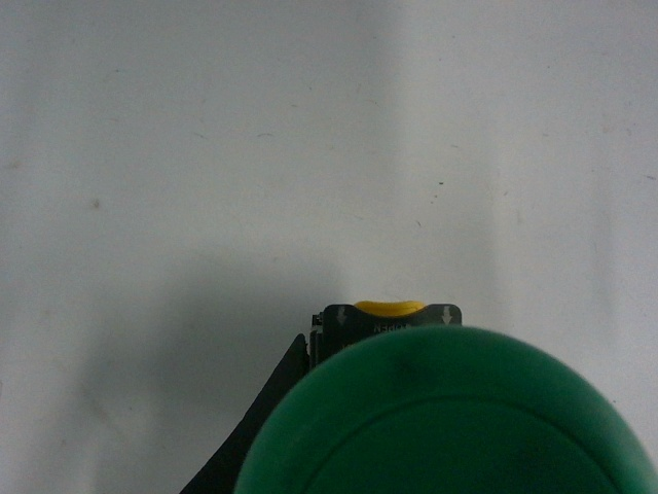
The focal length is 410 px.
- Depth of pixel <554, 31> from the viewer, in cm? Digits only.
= 13.4
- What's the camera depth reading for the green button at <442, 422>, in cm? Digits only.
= 5.6
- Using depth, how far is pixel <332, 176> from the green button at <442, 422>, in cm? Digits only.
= 8.0
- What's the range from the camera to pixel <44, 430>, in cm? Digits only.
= 10.4
